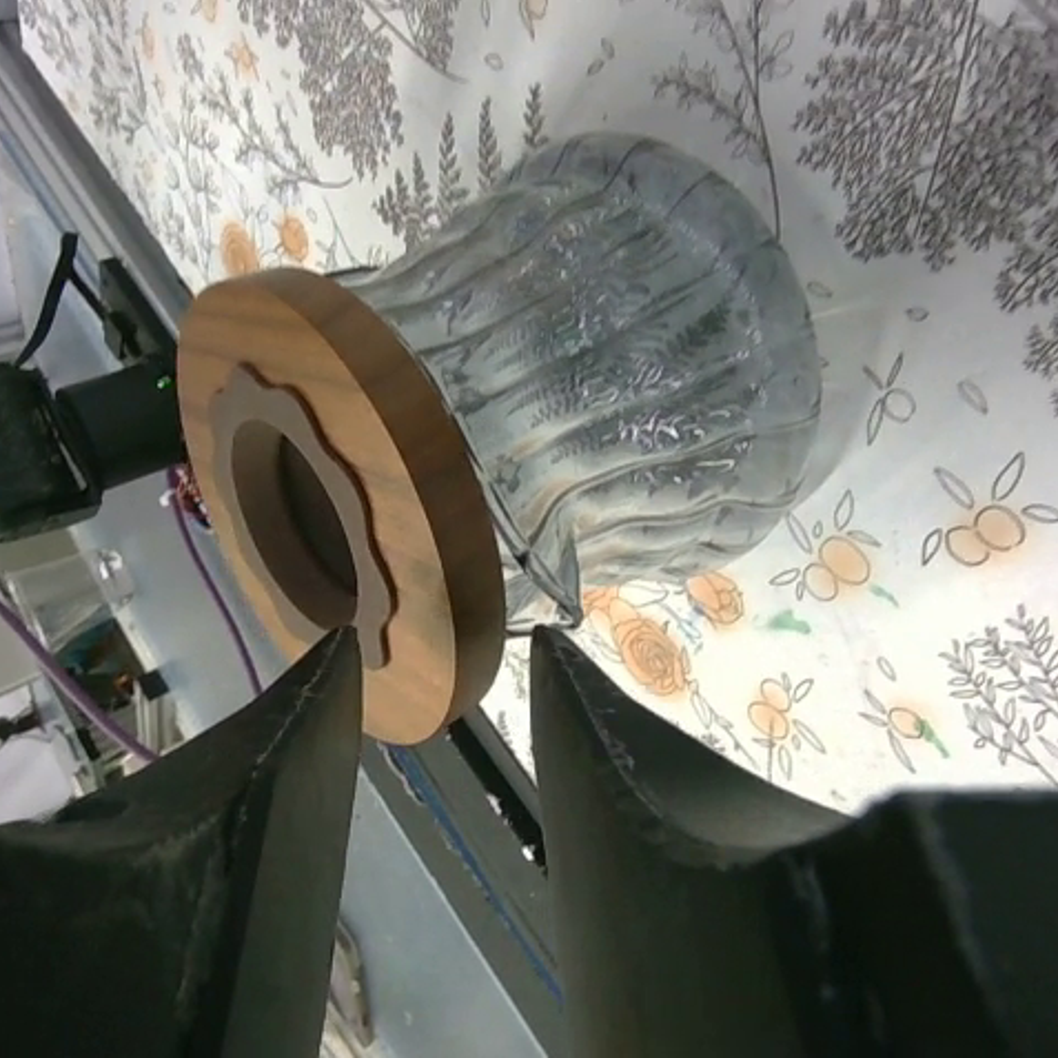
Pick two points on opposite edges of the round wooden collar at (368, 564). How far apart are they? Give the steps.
Real size ~ 8.9 cm
Edges: (263, 274), (430, 735)
Size in the image = sqrt((430 - 263)**2 + (735 - 274)**2) = 490 px
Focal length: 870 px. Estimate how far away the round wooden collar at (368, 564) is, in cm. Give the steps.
Depth = focal length * real size / size in the image = 870 * 8.9 / 490 = 15.8 cm
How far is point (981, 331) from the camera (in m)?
0.163
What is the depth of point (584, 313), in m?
0.166
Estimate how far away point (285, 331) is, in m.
0.149
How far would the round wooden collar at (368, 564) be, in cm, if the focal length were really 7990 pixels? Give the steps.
Depth = focal length * real size / size in the image = 7990 * 8.9 / 490 = 145.1 cm
